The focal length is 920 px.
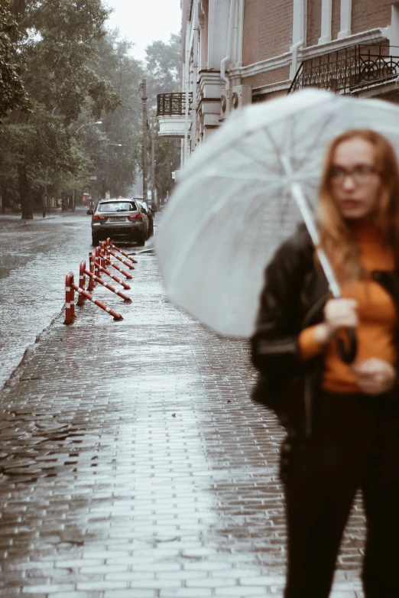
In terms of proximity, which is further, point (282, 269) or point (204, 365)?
point (204, 365)

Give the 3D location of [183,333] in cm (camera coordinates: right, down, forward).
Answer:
(-21, 44, 1180)

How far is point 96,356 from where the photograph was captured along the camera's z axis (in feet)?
33.0

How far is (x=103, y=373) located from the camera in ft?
29.8

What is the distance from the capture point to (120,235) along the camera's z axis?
101 feet

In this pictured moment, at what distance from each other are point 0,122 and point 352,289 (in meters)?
19.5

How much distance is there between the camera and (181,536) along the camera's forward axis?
181 inches

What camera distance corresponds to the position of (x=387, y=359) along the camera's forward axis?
2.56m

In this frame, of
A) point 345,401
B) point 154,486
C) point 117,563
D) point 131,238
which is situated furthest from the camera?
point 131,238

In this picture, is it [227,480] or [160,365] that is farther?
[160,365]

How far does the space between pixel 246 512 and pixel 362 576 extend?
2.23 metres

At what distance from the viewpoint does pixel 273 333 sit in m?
2.64

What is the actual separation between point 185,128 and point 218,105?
15785 millimetres

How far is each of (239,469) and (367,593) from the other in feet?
10.0

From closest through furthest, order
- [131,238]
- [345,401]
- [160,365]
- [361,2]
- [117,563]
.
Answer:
[345,401]
[117,563]
[160,365]
[361,2]
[131,238]

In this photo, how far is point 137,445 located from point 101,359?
142 inches

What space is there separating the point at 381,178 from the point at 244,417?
4.86m

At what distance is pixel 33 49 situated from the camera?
1918 inches

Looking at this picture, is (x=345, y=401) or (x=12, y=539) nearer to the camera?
(x=345, y=401)

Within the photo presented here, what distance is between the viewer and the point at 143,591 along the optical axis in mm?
3969

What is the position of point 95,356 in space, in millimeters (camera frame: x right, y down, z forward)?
(-1145, 633, 10070)

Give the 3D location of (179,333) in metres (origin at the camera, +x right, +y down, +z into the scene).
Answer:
(-0.26, 0.44, 11.73)

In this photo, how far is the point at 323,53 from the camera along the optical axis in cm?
1855
